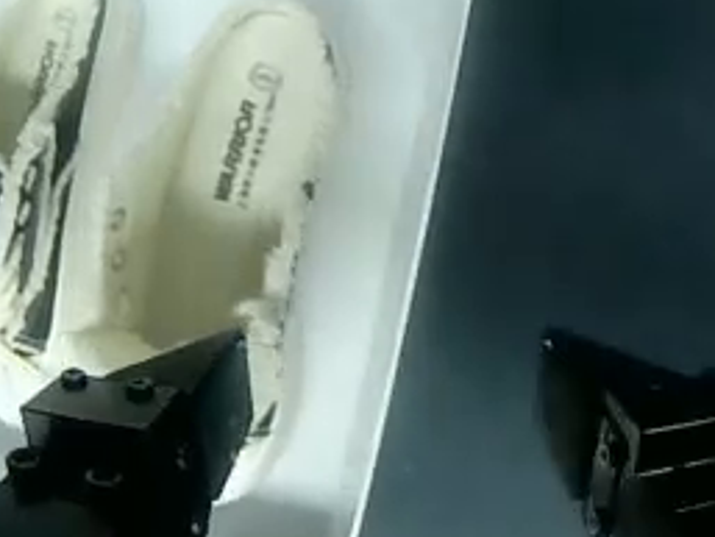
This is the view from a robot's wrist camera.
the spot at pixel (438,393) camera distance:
32.8 cm
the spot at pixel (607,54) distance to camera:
32.4 cm
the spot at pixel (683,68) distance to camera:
32.2 cm
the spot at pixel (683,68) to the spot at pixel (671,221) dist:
10.0 cm
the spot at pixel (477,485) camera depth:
32.9 cm
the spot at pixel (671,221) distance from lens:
32.3 cm
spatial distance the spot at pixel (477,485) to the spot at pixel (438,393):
6.4 cm
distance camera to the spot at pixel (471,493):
32.9 cm
